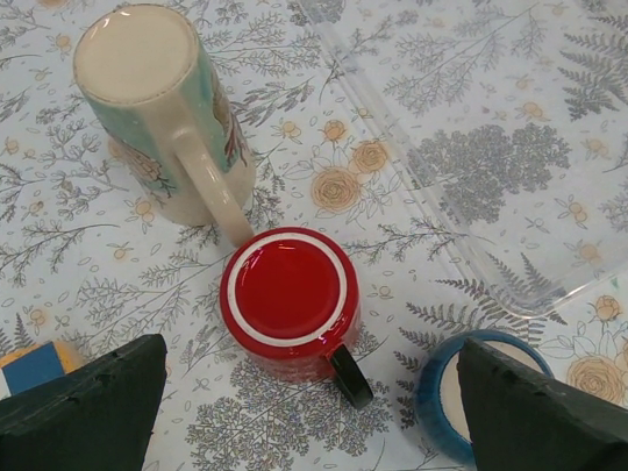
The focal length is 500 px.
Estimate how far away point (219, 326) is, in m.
0.374
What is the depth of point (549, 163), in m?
0.399
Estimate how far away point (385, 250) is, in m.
0.384
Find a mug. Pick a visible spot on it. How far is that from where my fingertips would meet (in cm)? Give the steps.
Where the fingertips would meet: at (307, 347), depth ≈ 14.9 cm
Mug: at (143, 69), depth ≈ 27.9 cm
Ahead = object depth − fingertip depth = 27.9 − 14.9 = 13.0 cm
Right of the fingertips ≈ -9.4 cm
Down from the fingertips ≈ -14.0 cm
Straight-line distance = √(ahead² + right² + down²) = √(13.0² + (-9.4)² + (-14.0)²) = 21.3 cm
